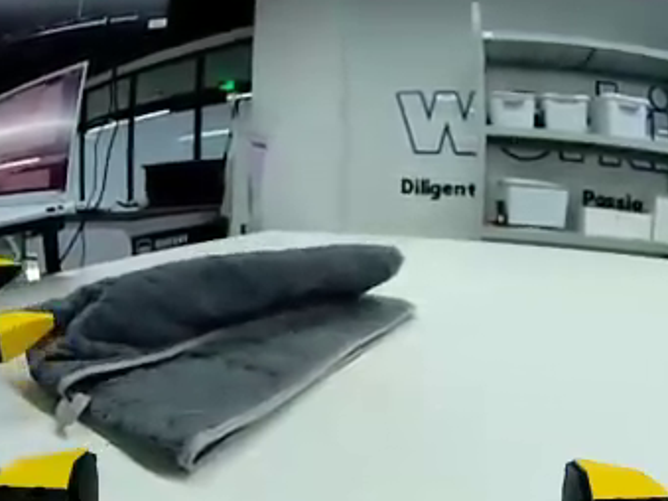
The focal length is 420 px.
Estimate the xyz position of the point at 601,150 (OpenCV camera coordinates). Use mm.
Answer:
(1850, -714, 2393)

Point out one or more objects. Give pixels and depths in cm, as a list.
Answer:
- white table [495, 432]: 22.1 cm

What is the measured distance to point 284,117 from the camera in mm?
2952

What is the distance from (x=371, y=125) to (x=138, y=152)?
109.74 inches

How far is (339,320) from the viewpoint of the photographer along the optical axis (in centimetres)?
40.2

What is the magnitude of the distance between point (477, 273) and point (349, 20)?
9.091 feet

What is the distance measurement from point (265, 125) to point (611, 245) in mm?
2507

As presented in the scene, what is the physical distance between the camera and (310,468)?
7.62 inches

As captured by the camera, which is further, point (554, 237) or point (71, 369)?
point (554, 237)

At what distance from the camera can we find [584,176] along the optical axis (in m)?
2.467

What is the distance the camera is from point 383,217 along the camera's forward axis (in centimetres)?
303.2

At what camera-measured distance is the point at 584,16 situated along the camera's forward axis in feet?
7.521

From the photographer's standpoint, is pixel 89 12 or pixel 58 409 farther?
pixel 89 12

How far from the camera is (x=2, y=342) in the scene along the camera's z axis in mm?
211

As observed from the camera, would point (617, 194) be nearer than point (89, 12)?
No

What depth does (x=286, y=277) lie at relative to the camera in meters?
0.380

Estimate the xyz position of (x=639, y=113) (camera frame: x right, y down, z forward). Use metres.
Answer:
(1.712, -0.797, 1.783)

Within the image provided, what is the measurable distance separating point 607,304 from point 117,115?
16.710ft
